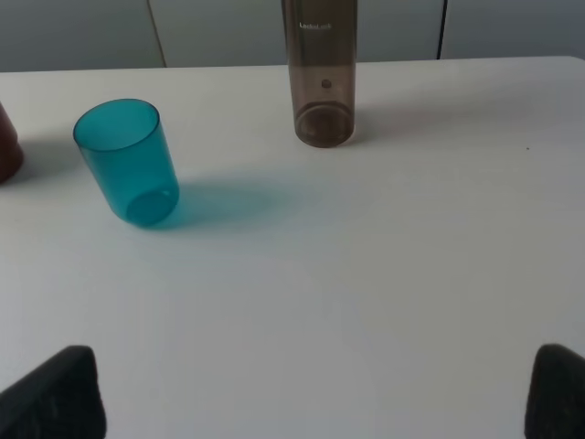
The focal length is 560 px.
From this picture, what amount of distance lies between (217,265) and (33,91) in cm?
34.6

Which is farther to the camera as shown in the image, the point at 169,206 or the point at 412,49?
the point at 412,49

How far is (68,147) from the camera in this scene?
0.57 m

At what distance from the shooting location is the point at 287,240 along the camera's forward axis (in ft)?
1.54

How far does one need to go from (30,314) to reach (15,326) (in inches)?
0.51

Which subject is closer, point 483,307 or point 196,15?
point 483,307

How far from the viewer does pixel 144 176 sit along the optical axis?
44.3 cm

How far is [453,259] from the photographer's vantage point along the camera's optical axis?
44.8 cm

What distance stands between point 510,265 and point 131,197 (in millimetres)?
308

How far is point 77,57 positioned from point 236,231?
49.3 centimetres

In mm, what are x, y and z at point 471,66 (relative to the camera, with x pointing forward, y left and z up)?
(623, -196, 171)

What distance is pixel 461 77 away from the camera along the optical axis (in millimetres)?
609

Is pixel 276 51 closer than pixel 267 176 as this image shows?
No

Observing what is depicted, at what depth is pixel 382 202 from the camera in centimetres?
49.4

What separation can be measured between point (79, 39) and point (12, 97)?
199 millimetres

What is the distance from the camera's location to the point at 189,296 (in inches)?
17.24

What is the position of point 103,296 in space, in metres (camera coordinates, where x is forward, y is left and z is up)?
(0.443, 0.151, -0.060)

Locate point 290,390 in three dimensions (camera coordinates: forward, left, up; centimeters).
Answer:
(38.4, 0.3, -11.6)

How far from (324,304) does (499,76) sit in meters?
0.35

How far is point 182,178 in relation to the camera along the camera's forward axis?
52.6 cm

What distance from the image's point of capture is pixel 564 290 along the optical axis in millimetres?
425
